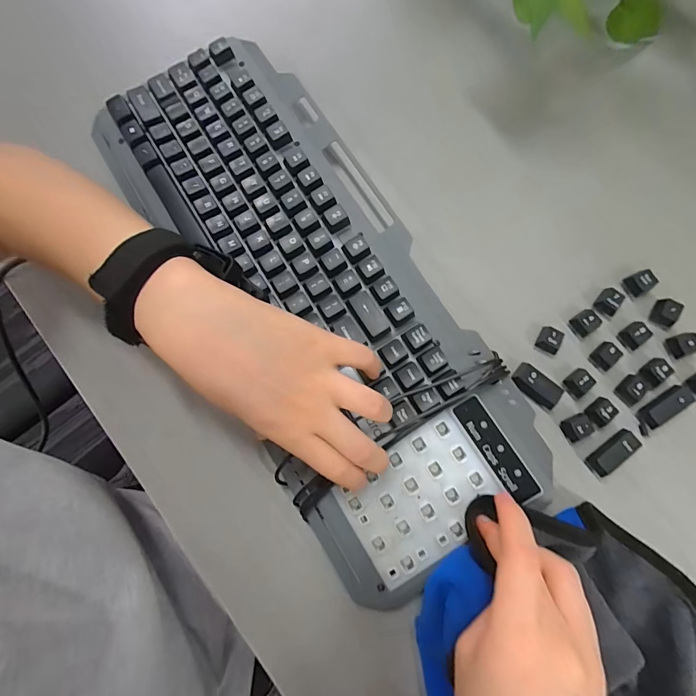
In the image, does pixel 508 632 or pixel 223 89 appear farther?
pixel 223 89

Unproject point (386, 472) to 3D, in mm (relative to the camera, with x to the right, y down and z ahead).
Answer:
(26, 83, 260)

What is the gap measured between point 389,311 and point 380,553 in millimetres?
160

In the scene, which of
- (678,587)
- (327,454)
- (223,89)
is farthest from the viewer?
(223,89)

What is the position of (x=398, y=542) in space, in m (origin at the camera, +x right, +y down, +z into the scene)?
(0.033, 0.125, 0.252)

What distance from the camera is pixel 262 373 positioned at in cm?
19.7

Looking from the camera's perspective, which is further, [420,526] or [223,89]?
[223,89]

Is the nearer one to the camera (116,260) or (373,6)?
(116,260)

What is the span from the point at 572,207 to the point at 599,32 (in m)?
0.141

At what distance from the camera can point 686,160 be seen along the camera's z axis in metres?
0.346

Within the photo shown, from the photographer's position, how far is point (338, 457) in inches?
8.64

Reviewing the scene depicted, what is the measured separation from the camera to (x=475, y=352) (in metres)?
0.272

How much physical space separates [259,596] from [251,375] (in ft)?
0.545

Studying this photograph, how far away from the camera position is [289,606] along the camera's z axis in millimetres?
258

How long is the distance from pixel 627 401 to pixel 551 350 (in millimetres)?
64

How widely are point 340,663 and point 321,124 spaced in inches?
15.32

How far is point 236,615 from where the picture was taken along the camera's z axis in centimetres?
26.0

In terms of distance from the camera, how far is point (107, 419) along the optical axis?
29.1 cm

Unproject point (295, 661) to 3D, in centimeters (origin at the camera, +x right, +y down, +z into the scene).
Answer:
(-3.4, 20.4, 25.6)

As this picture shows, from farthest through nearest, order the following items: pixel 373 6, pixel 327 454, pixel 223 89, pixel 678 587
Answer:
pixel 373 6, pixel 223 89, pixel 678 587, pixel 327 454

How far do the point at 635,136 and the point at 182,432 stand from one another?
0.448m

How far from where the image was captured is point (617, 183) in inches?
13.92

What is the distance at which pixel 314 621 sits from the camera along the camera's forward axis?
0.843ft
